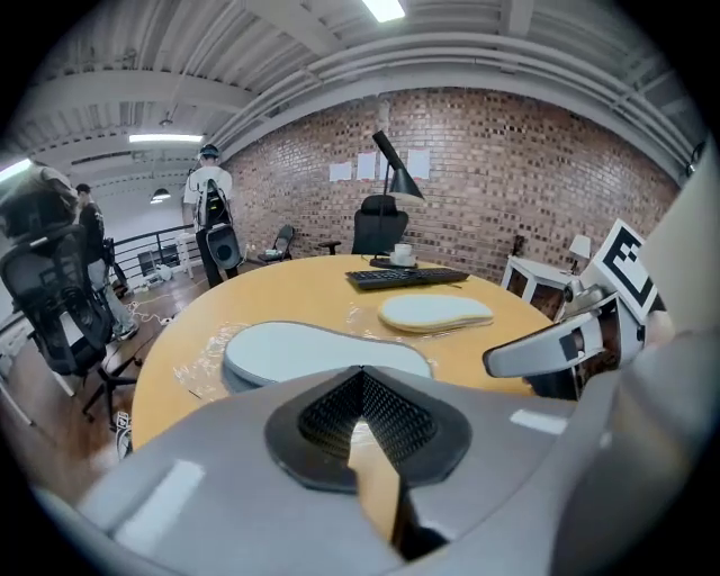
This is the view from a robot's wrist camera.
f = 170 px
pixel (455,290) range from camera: 49.1 centimetres
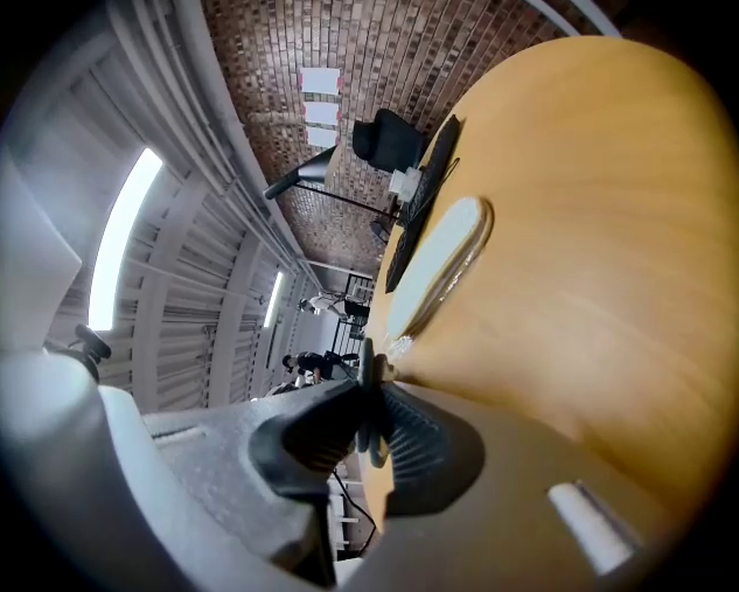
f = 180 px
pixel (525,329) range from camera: 10.2 centimetres
